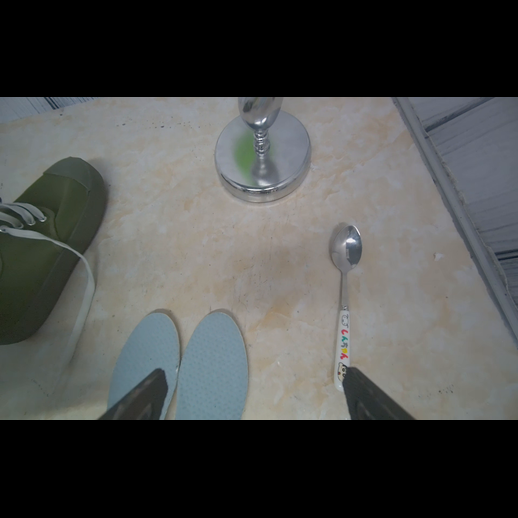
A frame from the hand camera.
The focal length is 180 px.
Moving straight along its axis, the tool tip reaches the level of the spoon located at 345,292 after 12.6 cm.
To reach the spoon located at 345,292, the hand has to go right.
